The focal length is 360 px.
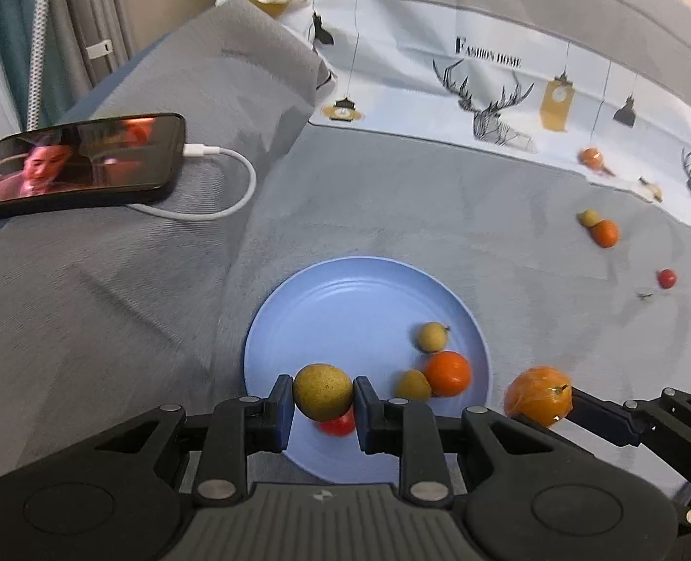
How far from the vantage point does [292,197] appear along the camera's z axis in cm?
38.1

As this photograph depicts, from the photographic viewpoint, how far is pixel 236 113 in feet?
0.85

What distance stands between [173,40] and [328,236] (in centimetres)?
24.2

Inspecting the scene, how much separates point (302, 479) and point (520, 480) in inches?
8.40

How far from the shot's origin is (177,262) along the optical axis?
18.2 centimetres

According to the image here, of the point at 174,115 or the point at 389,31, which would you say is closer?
the point at 174,115

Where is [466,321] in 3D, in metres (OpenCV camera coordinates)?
(0.106, 0.035, 0.303)

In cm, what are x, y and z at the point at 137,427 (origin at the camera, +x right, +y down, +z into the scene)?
(-5.3, 3.8, 7.6)

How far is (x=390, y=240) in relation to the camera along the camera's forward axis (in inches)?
14.39

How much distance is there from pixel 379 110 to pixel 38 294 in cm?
52.1

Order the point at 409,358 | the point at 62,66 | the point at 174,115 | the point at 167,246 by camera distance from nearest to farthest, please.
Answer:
1. the point at 167,246
2. the point at 174,115
3. the point at 409,358
4. the point at 62,66

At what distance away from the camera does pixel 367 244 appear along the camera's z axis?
357 millimetres

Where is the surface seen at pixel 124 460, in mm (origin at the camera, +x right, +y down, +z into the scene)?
(-46, 38, 59)

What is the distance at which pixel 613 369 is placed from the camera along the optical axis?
0.996ft

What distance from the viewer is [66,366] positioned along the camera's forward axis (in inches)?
4.45

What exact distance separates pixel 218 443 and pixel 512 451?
7.3cm

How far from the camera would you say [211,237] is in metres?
0.21

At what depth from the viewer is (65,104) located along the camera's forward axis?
504 mm

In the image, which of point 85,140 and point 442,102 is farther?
point 442,102

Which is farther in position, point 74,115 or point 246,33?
point 246,33

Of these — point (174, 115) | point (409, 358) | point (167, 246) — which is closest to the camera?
point (167, 246)

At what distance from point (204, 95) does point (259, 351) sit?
0.21 metres

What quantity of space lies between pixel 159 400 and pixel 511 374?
28.3 cm
